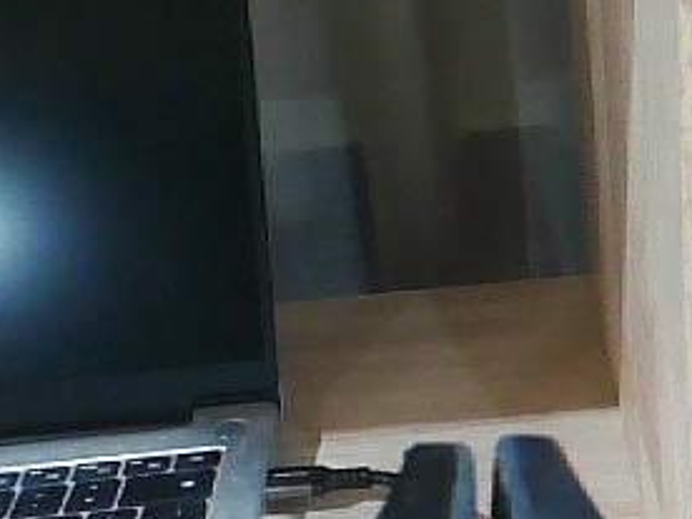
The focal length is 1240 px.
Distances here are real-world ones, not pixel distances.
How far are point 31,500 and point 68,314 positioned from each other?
79mm

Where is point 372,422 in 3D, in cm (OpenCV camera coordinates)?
(1.2, 6.7, 51.0)

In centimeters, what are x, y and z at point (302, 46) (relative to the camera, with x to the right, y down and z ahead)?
(-2.2, -10.9, 63.7)

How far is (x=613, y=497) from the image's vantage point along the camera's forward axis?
17.27 inches

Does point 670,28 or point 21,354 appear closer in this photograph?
point 670,28

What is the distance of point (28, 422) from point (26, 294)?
5.1cm

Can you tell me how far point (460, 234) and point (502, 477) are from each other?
0.55 metres

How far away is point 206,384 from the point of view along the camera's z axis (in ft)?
1.68

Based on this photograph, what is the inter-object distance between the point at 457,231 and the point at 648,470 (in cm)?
26.9

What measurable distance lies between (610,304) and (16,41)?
262mm

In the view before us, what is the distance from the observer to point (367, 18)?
2.091ft

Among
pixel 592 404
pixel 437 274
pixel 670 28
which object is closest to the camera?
pixel 670 28

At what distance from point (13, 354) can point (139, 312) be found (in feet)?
0.17

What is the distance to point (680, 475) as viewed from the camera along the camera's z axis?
0.33 metres

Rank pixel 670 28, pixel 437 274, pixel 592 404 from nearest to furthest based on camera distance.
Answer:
1. pixel 670 28
2. pixel 592 404
3. pixel 437 274

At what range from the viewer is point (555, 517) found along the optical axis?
0.316 feet

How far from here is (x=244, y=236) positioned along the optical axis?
509 millimetres

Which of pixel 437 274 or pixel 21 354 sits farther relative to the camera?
pixel 437 274

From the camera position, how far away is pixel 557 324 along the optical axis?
0.57 meters

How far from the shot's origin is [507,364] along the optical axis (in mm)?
539

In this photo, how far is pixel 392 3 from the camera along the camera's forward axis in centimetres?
64.0

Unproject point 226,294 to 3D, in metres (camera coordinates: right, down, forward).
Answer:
(-0.047, 0.014, 0.510)
